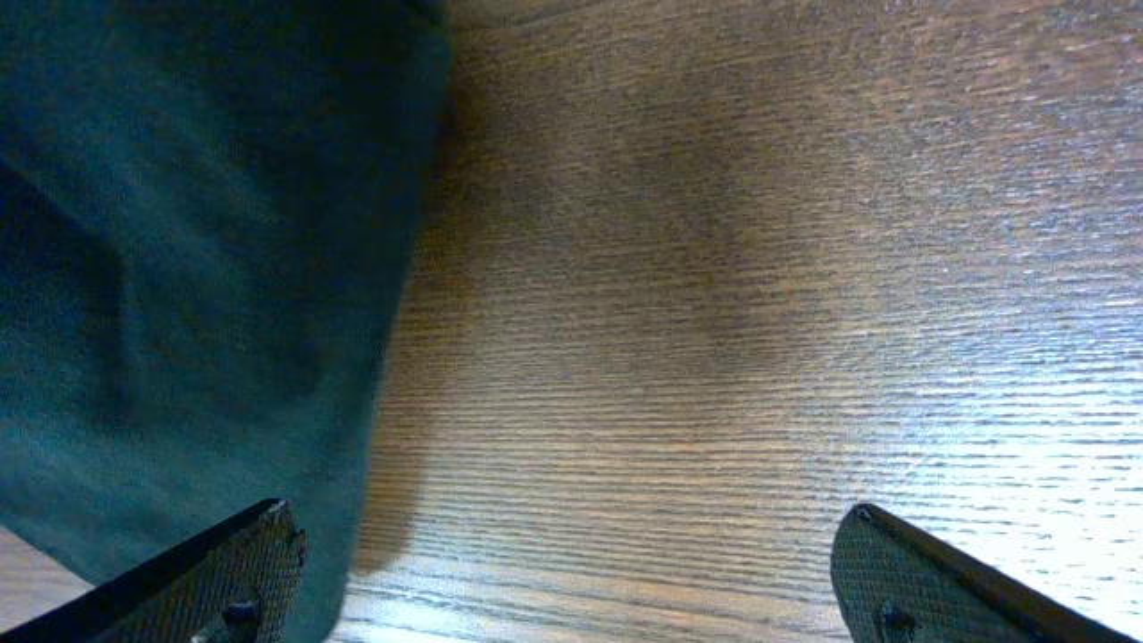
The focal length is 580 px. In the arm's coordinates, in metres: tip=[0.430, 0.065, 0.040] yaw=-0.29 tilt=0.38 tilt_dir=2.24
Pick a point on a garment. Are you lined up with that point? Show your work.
Garment: at (220, 124)
Where the gripper would land: (630, 423)
Offset right in the picture ≈ -0.103 m
Offset up in the picture ≈ 0.072 m
Picture right, in the arm's axes = (cos(yaw), sin(yaw)) = (cos(-0.29), sin(-0.29)) = (0.958, -0.286)
Picture up, in the arm's axes = (-sin(yaw), cos(yaw)) = (0.286, 0.958)
Move = offset right × picture right + offset up × picture up = -0.103 × (0.958, -0.286) + 0.072 × (0.286, 0.958) = (-0.078, 0.098) m
Target = tip + move = (0.430, 0.065) + (-0.078, 0.098) = (0.352, 0.163) m
Length of the move = √((-0.078)² + 0.098²) = 0.125 m
Lined up (within 0.02 m)? 0.125 ≥ 0.02, so no
